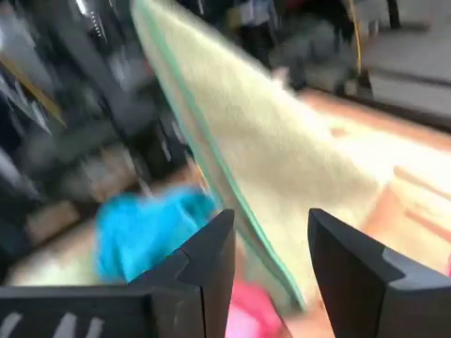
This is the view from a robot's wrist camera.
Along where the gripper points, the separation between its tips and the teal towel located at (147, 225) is 0.292 m.
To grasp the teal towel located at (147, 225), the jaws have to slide left.
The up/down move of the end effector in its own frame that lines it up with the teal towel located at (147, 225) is 0.176 m down.
